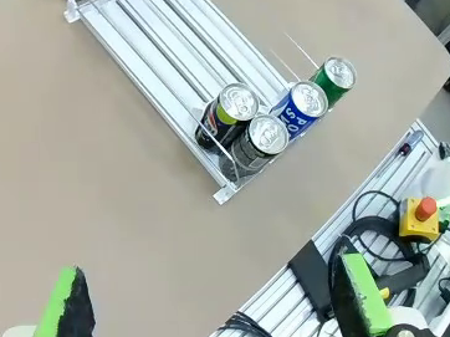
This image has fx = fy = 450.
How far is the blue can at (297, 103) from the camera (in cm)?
56.2
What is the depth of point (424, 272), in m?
0.766
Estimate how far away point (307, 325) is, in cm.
72.4
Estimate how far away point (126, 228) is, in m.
0.571
